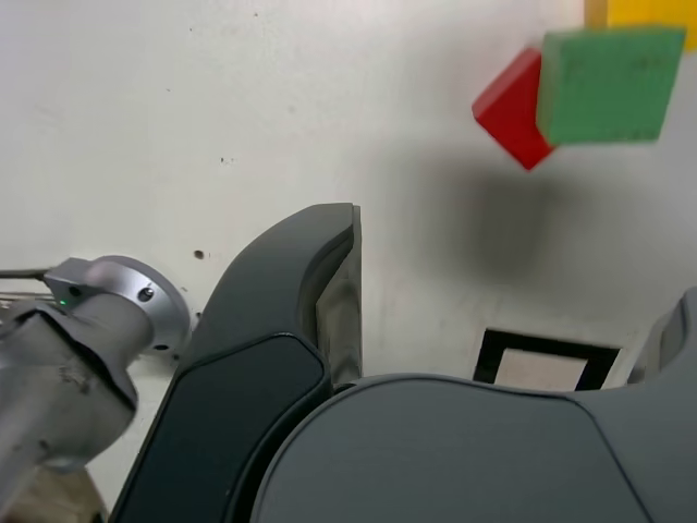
**How far away from the viewer does the green cube at pixel column 610, row 86 sit (m)? Number only.**
0.170

**How much distance separates the camera from the red cube at pixel column 509, row 106 (m)? Number only.**
0.209

**What's the distance to the spot at pixel column 164, row 303 from the camera position (m)? Number only.**
0.369

**The spot at pixel column 219, row 426 is how far from the camera (m)? Number only.**
0.064

**How far from the camera would you say the spot at pixel column 493, row 224 is (m)? Number only.**
0.282

**Is the spot at pixel column 25, row 155 more remote from the camera than the spot at pixel column 628, row 278?**
Yes.

